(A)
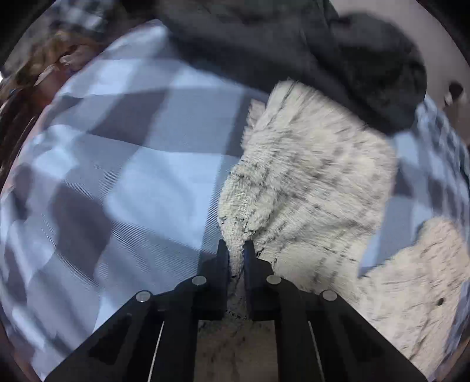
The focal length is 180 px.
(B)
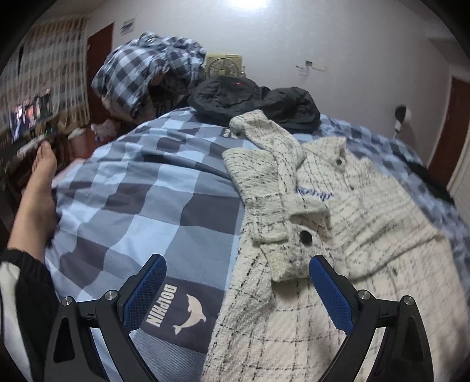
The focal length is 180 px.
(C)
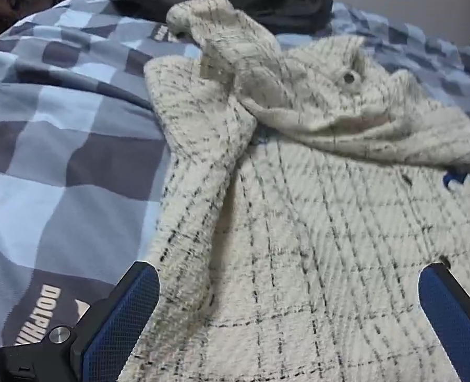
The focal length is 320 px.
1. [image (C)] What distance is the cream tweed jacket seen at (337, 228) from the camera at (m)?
About 0.251 meters.
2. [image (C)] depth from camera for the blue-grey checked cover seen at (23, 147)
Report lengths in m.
About 0.260 meters.
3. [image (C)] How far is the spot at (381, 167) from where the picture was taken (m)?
About 0.312 meters.
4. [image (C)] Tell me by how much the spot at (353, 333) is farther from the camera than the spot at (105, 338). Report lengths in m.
About 0.106 meters.
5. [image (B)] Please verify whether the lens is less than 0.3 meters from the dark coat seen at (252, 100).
No.
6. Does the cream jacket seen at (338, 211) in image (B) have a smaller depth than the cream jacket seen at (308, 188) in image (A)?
No.
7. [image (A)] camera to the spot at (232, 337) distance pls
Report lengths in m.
About 0.105 meters.
